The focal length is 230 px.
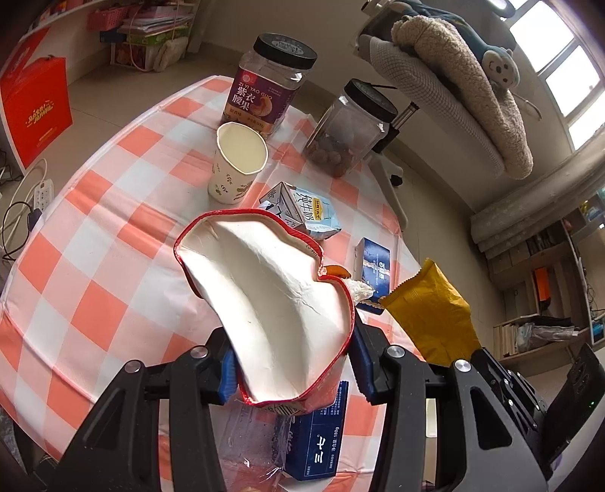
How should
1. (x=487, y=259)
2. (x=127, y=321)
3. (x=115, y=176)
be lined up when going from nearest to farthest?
(x=127, y=321) < (x=115, y=176) < (x=487, y=259)

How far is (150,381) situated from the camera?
6.1 centimetres

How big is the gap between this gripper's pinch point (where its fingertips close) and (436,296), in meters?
0.160

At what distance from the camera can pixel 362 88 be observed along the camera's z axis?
0.285 meters

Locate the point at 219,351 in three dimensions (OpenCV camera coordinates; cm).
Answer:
(-3.0, 3.9, 8.0)

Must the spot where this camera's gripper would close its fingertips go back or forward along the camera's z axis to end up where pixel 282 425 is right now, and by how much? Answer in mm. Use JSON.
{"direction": "forward", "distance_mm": 61}

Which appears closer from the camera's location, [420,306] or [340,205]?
[420,306]

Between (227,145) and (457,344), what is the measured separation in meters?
0.340

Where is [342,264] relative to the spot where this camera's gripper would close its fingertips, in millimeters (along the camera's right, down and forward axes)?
(64, -15, 199)

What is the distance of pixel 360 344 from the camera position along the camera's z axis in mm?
85

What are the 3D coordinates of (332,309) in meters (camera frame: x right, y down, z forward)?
(0.015, 0.025, 0.096)

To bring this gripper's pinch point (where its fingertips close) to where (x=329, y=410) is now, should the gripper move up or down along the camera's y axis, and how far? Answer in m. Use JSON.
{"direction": "down", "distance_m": 0.115}

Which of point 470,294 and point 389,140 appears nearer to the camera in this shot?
point 389,140

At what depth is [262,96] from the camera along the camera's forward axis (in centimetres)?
28.4

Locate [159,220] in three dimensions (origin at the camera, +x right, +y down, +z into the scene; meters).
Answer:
(-0.164, -0.036, 0.239)

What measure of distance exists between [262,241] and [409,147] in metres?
1.357

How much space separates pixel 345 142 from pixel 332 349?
13.22 inches

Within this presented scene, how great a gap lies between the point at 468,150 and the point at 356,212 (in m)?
0.340

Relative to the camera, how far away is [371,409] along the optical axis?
0.252m

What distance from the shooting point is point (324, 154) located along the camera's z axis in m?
0.370

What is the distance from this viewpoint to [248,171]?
24.8cm

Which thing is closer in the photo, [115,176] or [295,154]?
[115,176]

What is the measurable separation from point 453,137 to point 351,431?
1.898 ft

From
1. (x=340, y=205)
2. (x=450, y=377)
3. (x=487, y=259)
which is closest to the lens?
(x=450, y=377)

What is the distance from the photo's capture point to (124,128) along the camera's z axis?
0.847 ft

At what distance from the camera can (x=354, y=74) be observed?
89.4cm

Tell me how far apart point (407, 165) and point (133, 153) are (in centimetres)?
136.2
